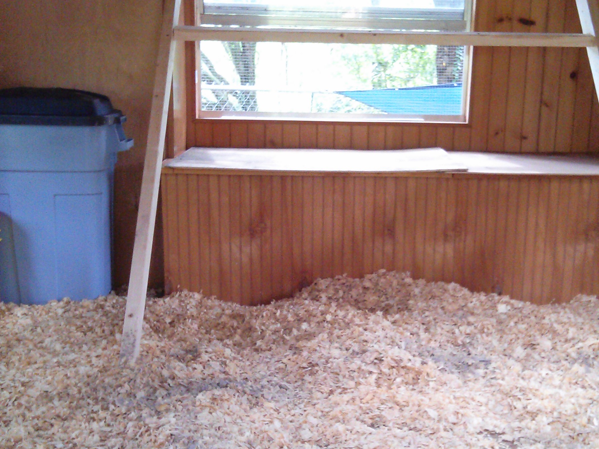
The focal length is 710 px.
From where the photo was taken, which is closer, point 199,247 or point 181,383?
point 181,383

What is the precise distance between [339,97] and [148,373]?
172cm

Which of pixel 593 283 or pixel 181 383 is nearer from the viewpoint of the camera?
pixel 181 383

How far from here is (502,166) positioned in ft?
9.42

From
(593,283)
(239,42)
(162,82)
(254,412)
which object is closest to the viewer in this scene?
(254,412)

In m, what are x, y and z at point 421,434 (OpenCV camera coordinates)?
(0.32, 0.55, 1.81)

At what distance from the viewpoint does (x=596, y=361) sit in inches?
89.1

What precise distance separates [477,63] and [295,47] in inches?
33.5

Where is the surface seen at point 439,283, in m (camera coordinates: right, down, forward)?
(0.56, 0.23, 2.78)

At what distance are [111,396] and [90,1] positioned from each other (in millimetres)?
1743

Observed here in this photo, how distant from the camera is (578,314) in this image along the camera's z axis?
2670 mm

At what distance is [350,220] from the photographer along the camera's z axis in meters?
2.78

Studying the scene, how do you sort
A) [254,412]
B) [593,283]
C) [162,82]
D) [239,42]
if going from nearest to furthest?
[254,412]
[162,82]
[593,283]
[239,42]

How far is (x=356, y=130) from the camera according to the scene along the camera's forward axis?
10.9ft

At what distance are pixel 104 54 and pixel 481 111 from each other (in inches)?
67.5

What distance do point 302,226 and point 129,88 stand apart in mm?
974

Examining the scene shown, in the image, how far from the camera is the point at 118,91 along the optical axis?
306cm

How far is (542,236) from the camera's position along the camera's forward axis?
276 cm

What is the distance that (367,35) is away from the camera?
2.33m

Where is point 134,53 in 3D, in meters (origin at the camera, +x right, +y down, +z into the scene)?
(-0.69, -0.72, 3.02)

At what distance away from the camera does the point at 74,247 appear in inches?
111

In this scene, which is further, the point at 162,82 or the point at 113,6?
the point at 113,6

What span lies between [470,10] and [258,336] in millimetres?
1849
